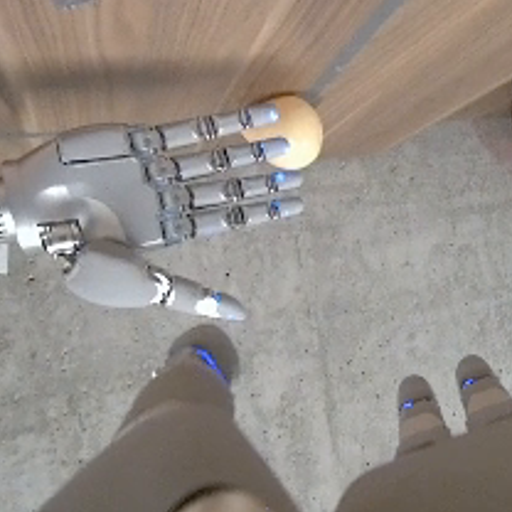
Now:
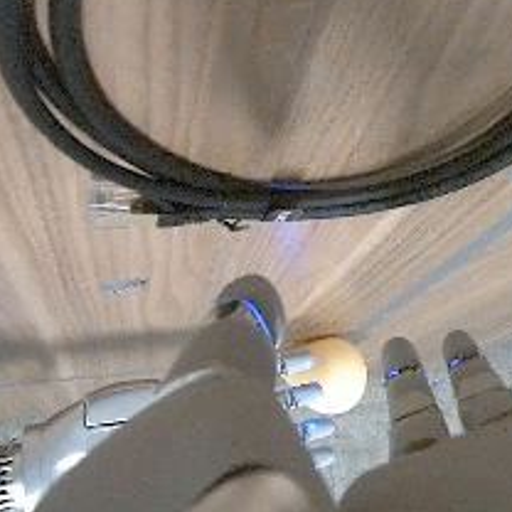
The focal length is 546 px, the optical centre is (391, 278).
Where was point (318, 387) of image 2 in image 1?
[284, 141]
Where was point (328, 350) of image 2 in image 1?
[289, 107]
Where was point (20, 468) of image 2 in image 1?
[5, 197]
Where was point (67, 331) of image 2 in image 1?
[26, 60]
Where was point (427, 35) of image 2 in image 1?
out of view
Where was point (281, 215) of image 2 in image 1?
out of view
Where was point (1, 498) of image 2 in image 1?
out of view
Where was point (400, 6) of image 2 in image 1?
out of view
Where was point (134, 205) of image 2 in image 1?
out of view
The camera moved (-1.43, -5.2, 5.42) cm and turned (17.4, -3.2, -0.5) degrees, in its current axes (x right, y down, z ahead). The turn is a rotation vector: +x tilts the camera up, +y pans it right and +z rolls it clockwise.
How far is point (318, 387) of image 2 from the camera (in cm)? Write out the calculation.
Same point in image 1: (284, 141)
Lens distortion: small, but non-square pixels can throw off triangulation
Depth by eye ≈ 51.6 cm
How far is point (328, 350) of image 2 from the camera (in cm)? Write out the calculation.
Same point in image 1: (289, 107)
Lens distortion: small, but non-square pixels can throw off triangulation
Depth by eye ≈ 52.4 cm
